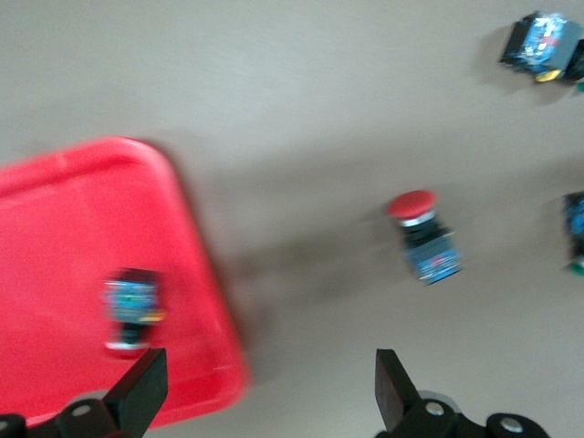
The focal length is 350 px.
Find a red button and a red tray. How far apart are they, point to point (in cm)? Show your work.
Red button: at (416, 203), depth ≈ 30.6 cm
Red tray: at (94, 209), depth ≈ 30.8 cm
Offset across the image ≈ 28.1 cm
Depth offset = 30.8 - 30.6 = 0.2 cm
Straight-line distance = sqrt(offset across the image^2 + depth offset^2) = sqrt(28.1^2 + 0.2^2) = 28.1 cm
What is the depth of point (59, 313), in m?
0.333
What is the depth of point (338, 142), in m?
0.304
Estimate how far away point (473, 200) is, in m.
0.324
